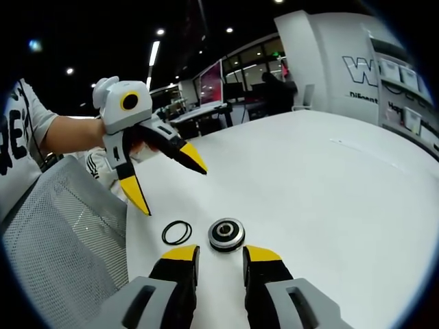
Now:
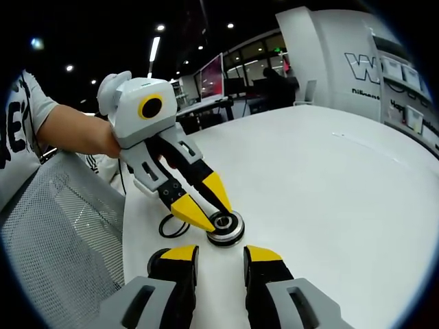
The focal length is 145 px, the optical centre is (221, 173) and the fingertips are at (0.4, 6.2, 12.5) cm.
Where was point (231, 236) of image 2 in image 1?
[232, 243]
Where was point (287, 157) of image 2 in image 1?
[285, 165]
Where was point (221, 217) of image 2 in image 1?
[223, 225]
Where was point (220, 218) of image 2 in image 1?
[222, 226]
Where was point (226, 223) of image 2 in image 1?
[228, 231]
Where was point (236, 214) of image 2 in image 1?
[237, 221]
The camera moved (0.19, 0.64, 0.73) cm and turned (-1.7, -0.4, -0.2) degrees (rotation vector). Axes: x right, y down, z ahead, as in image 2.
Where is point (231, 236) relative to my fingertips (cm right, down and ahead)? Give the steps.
Match in image 1: (232, 243)
Lens distortion: small
Without the rotation = (232, 243) rotated by (1.7, 0.4, 0.2) degrees = (233, 238)
Shift in x = 233 - 231 = 2 px, too small to triangulate
Estimated depth ~ 13.4 cm
Right of the camera ~ 1.0 cm
Down from the camera ~ 6.2 cm
Offset = (right, down, depth) - fingertips = (1.0, 6.2, 13.4) - (0.4, 6.2, 12.5) = (0.6, 0.0, 0.9) cm
Would the fingertips close on that exact spot? maybe
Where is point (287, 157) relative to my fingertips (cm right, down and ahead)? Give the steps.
Match in image 1: (285, 165)
Lens distortion: small
Without the rotation = (285, 165) rotated by (1.7, 0.4, 0.2) degrees = (286, 161)
Shift in y = 161 - 157 = 4 px, too small to triangulate
Estimated depth ~ 27.7 cm
Right of the camera ~ 13.5 cm
Down from the camera ~ -3.3 cm
Offset = (right, down, depth) - fingertips = (13.5, -3.3, 27.7) - (0.4, 6.2, 12.5) = (13.1, -9.5, 15.2) cm
Would the fingertips close on that exact spot? no
